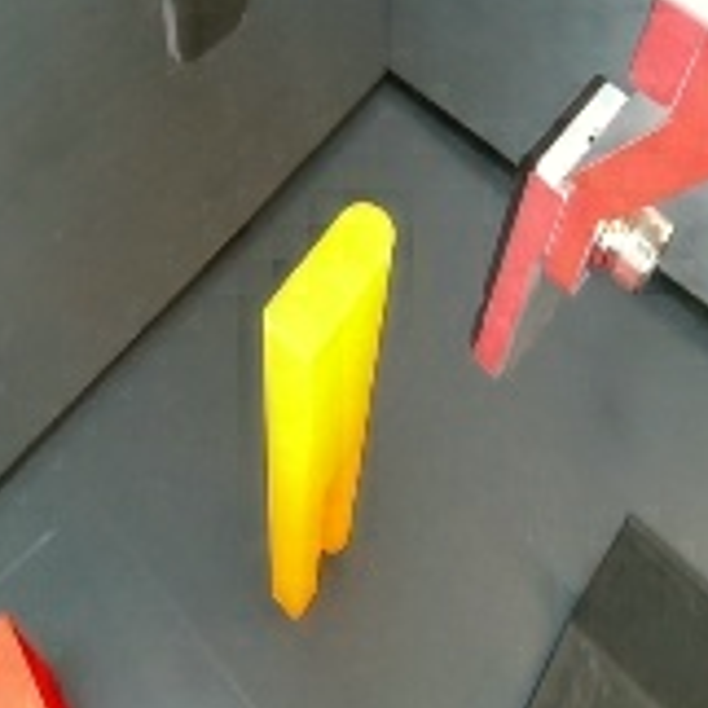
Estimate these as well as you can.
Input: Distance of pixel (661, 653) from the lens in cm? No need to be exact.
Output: Around 27 cm.
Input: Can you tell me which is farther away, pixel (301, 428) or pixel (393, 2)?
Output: Pixel (393, 2) is further away.
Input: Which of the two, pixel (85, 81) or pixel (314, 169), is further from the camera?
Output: pixel (314, 169)
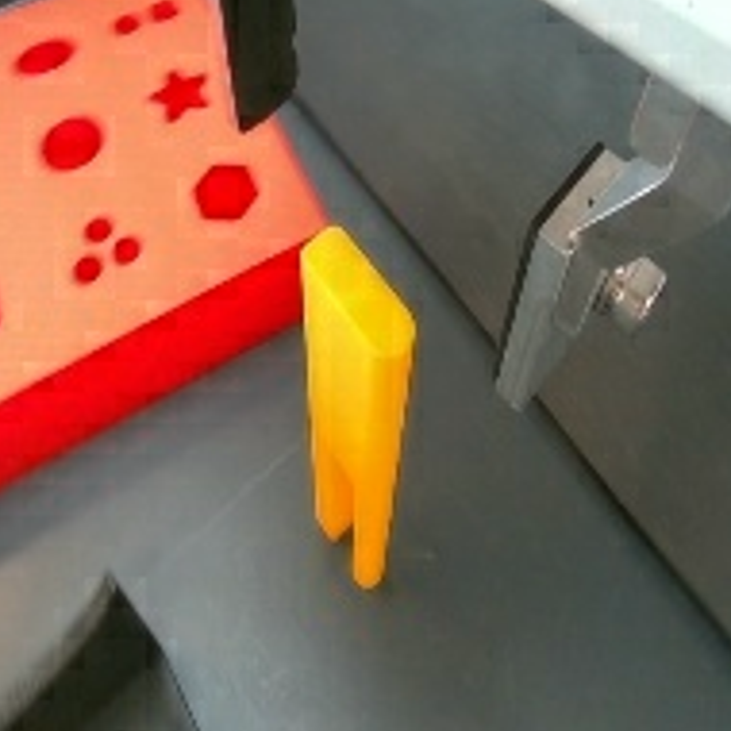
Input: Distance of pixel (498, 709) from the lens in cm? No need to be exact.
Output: Around 27 cm.
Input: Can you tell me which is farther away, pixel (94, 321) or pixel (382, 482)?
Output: Pixel (94, 321) is further away.
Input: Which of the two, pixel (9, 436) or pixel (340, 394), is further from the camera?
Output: pixel (9, 436)
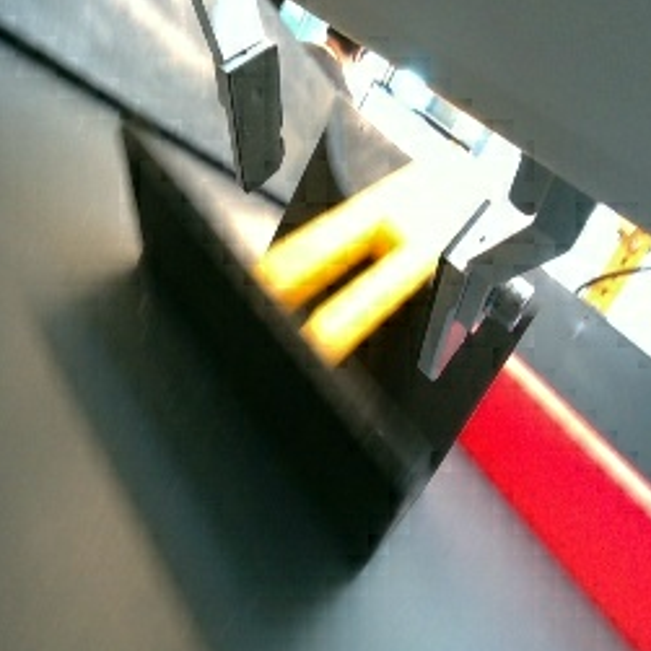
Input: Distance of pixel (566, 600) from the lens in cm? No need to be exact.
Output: Around 20 cm.
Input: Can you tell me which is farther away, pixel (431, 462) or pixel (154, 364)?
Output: Pixel (431, 462) is further away.
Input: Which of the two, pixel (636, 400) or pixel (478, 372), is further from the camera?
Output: pixel (636, 400)
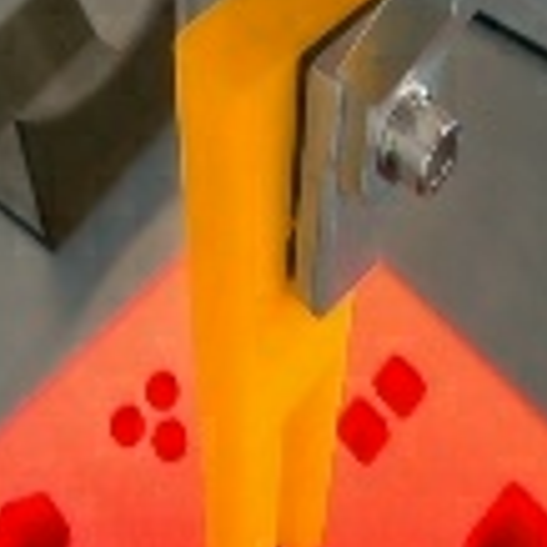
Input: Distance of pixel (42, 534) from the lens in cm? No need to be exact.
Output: Around 34 cm.
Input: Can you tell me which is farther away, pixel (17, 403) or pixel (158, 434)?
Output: Pixel (17, 403) is further away.
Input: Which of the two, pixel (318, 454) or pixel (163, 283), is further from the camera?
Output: pixel (163, 283)
